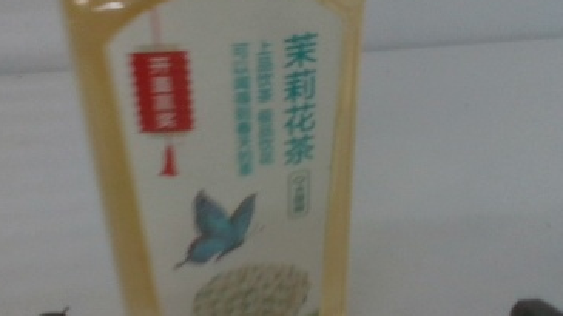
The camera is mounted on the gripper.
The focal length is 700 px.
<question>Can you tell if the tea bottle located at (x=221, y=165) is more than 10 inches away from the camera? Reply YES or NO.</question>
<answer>NO</answer>
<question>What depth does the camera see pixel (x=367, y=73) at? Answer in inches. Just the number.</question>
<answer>14.2</answer>
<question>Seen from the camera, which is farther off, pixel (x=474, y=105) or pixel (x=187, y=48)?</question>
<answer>pixel (x=474, y=105)</answer>
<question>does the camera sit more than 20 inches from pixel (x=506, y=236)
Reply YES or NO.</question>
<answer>NO</answer>
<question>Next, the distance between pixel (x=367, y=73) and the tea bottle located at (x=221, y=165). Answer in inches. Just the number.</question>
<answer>9.0</answer>
